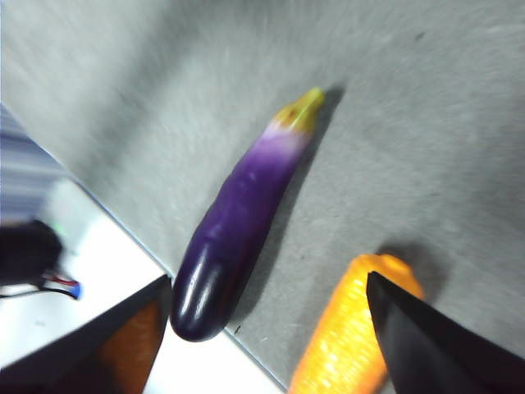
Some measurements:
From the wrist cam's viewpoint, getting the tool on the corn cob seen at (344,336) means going down.
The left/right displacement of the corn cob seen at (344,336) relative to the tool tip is thirty-nine millimetres to the right.
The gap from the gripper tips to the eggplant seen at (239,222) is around one hundred twenty-nine millimetres.
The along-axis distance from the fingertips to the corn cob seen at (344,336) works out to fifty millimetres.
